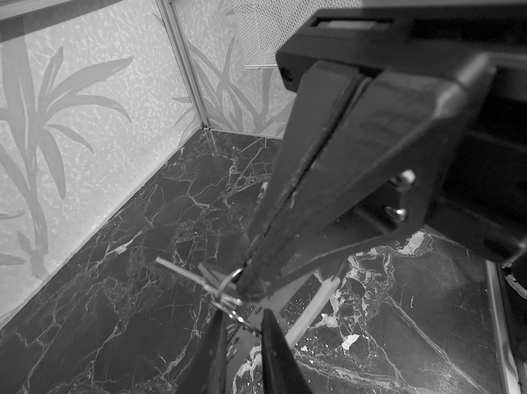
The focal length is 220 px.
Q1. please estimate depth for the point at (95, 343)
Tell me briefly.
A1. Approximately 336 millimetres.

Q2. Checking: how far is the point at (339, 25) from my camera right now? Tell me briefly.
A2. Maybe 87 millimetres.

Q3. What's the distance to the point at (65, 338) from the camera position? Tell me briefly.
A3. I'd estimate 345 millimetres.

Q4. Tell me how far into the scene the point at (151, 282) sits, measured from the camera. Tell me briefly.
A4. Somewhere near 395 millimetres.

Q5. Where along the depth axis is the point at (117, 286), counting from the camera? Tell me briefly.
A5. 397 millimetres from the camera.

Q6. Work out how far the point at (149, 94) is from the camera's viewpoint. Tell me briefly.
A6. The point at (149, 94) sits about 592 millimetres away.

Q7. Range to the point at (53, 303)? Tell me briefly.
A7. Looks like 387 millimetres.

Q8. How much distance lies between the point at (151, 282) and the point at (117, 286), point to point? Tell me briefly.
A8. It's about 69 millimetres.

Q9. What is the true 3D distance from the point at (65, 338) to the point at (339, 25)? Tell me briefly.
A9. That's roughly 530 millimetres.

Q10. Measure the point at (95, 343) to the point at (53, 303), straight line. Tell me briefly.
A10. About 141 millimetres, straight-line.

